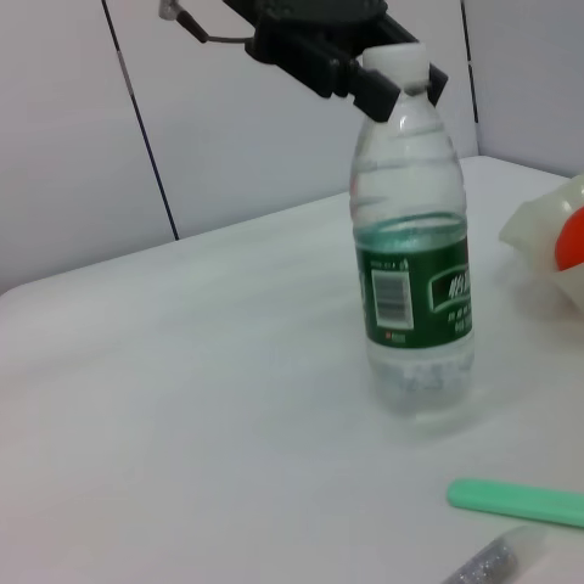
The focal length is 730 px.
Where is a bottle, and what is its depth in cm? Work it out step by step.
Location: (409, 222)
Edge pixels: (399, 45), (419, 418)
Size in the image = sqrt((419 - 399)^2 + (418 - 45)^2) = 374 px
Physical size: about 20.9 cm
Depth = focal length * physical size / size in the image = 730 * 20.9 / 374 = 40.8 cm
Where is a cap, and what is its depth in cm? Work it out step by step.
Location: (404, 63)
Edge pixels: (365, 68), (428, 63)
Size in the image = sqrt((428 - 365)^2 + (68 - 63)^2) = 63 px
Physical size: about 3.2 cm
Depth = focal length * physical size / size in the image = 730 * 3.2 / 63 = 37.1 cm
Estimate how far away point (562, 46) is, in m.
0.75
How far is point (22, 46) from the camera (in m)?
0.76
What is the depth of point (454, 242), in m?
0.38
